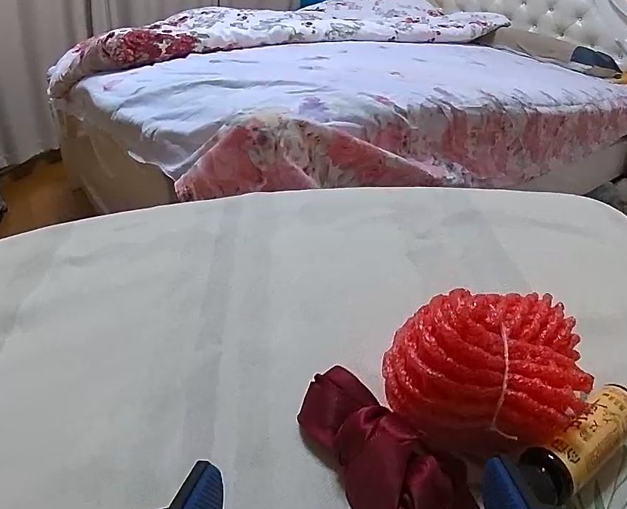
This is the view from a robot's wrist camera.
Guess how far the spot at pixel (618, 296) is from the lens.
around 0.215 metres
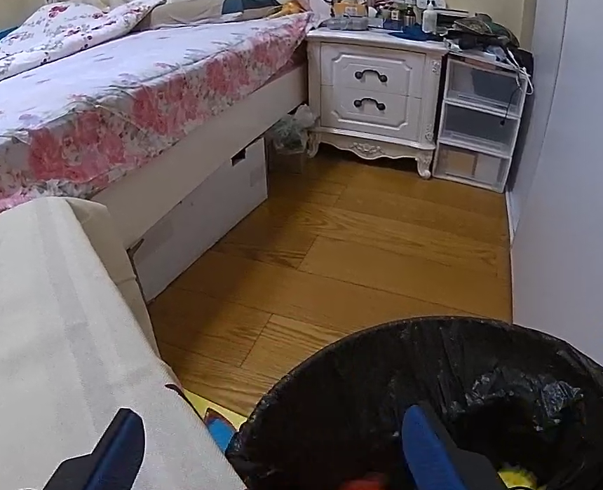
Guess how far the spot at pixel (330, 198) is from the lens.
around 1.569 metres
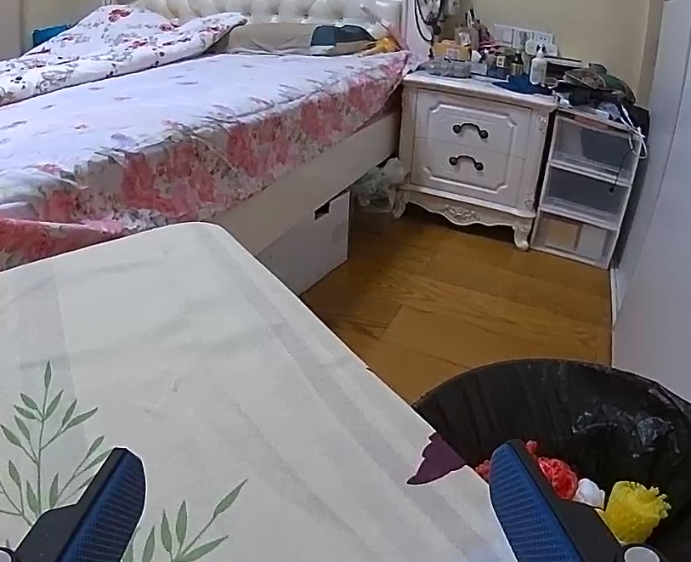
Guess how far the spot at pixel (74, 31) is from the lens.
around 2.085 metres
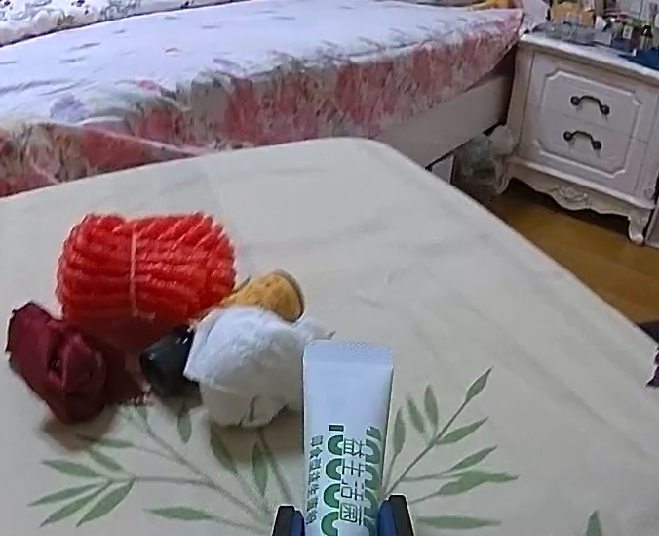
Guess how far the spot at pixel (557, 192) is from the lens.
around 1.854 metres
